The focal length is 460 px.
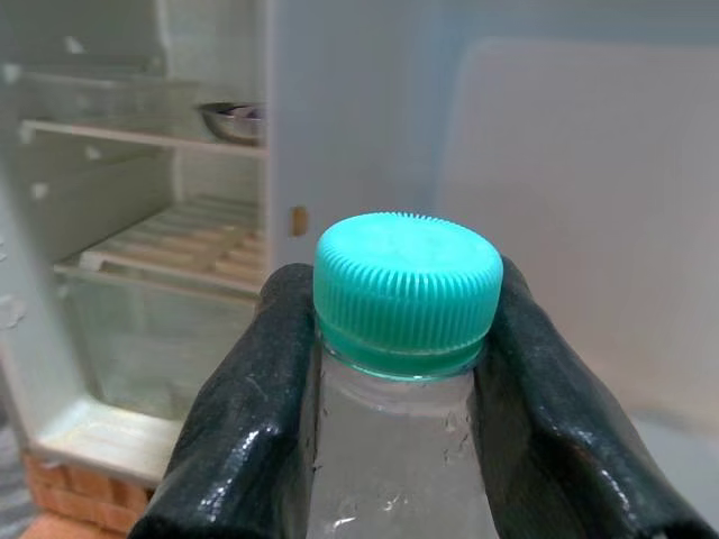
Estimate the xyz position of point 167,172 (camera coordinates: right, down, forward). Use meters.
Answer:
(-0.327, -0.154, 0.782)

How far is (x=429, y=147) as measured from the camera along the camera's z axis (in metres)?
0.217

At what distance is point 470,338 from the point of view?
0.066 meters

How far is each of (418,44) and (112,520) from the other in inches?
30.57

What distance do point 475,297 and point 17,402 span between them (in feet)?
2.275

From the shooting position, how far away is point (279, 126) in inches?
7.31

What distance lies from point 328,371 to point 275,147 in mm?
137

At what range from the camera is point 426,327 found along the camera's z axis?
0.064 meters

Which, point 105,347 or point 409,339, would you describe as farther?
point 105,347

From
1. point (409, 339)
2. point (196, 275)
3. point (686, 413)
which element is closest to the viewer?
point (409, 339)

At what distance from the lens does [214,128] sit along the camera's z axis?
0.465m

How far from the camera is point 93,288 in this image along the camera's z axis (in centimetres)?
56.6

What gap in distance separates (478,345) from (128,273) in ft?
1.840

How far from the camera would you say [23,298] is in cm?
53.8

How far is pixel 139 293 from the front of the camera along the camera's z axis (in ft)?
1.814

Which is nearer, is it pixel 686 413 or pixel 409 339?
pixel 409 339

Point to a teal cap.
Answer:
[407,291]

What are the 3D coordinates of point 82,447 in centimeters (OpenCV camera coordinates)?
(-36.6, 24.6, 60.5)
